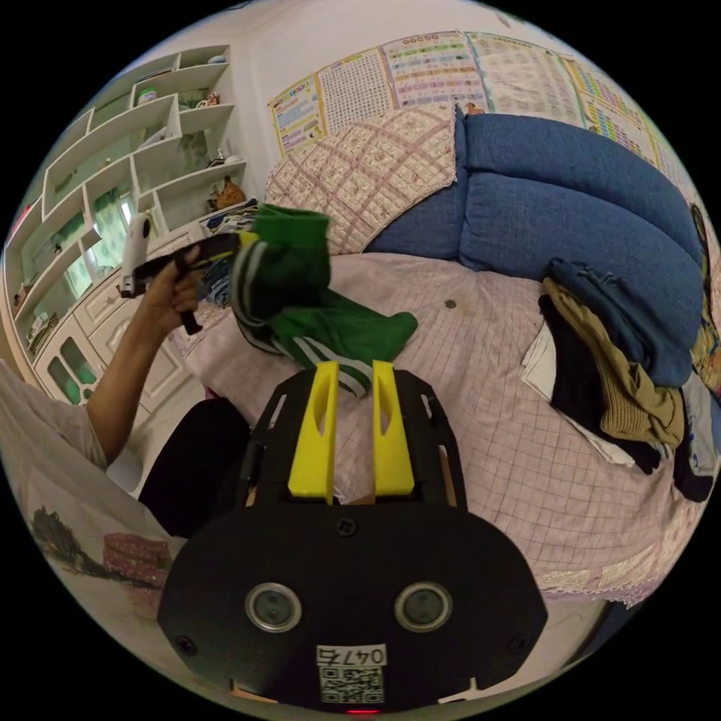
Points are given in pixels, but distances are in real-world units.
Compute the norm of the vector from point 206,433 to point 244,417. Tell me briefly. The distance separating point 206,433 and point 244,417 is roughly 0.087 meters.
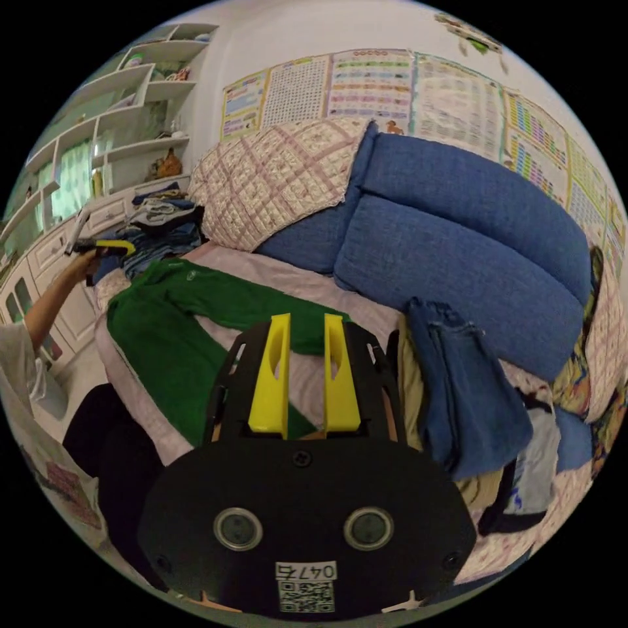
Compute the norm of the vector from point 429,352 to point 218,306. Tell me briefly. The distance separating point 429,352 and point 218,306 is roughly 0.594 meters.
